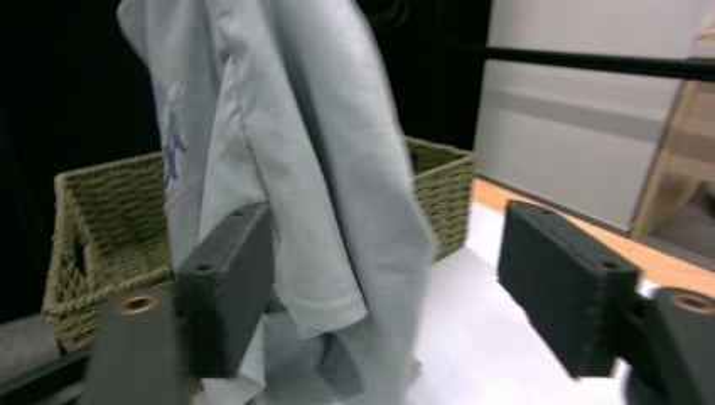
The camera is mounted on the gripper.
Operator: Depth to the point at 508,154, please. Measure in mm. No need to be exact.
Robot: 1597 millimeters
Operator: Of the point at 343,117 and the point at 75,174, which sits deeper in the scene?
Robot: The point at 75,174
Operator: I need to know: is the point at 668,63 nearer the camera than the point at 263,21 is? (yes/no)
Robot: No
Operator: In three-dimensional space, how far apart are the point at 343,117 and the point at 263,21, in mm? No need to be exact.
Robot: 64 millimeters
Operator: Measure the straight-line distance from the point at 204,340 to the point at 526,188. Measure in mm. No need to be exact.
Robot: 1695 millimeters
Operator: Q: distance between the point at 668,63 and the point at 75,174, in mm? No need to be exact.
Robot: 1189 millimeters
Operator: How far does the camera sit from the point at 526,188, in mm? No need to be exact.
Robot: 1580 millimeters
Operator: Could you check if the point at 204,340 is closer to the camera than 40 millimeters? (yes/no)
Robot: No
